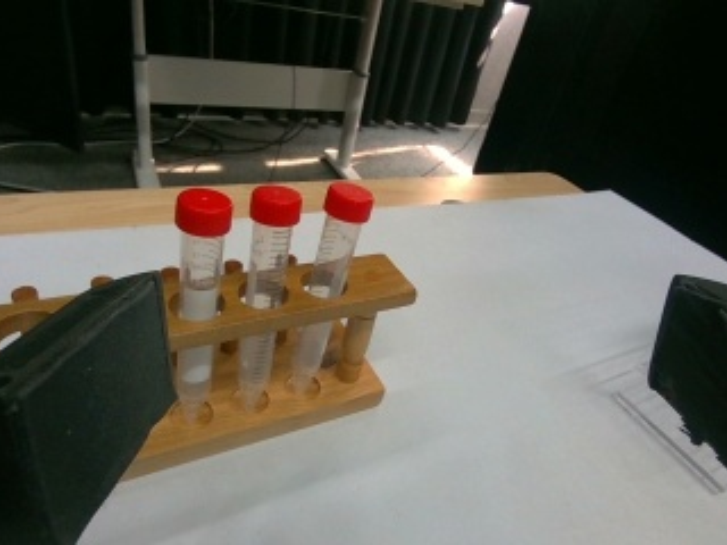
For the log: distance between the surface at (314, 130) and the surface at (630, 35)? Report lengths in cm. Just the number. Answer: 134.2
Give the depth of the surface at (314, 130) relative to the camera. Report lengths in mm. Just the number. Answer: 2271
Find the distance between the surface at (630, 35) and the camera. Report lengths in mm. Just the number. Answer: 1313
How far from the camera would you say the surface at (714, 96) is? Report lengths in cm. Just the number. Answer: 112.6
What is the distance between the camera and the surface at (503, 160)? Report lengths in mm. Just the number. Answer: 1629
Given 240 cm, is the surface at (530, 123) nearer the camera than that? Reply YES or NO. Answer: YES
